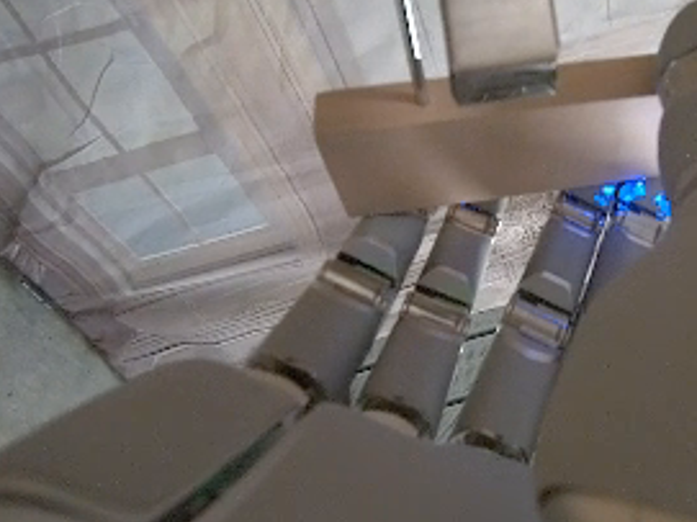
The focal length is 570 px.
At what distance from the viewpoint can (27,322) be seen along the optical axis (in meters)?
0.928

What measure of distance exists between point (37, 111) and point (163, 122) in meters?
0.113

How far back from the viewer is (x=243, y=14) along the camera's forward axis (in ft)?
2.059

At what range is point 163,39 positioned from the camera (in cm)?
65.3

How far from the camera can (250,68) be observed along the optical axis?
662mm

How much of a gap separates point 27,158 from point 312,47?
0.334 metres

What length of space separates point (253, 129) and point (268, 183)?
68mm

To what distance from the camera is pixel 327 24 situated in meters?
0.623

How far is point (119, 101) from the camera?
2.309 ft

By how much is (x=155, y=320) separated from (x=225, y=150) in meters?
0.307

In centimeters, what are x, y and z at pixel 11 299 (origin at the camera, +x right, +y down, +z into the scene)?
(-40.7, 5.2, 91.0)

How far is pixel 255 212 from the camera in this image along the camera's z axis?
0.789 metres

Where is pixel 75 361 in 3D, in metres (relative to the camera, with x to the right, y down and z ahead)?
(-0.367, 0.139, 0.982)

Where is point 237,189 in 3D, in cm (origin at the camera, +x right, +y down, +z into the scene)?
(-11.8, -7.7, 76.7)

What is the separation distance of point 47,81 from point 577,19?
1.747 ft

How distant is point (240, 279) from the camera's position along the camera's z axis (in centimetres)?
86.6

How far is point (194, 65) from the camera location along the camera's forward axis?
2.189ft
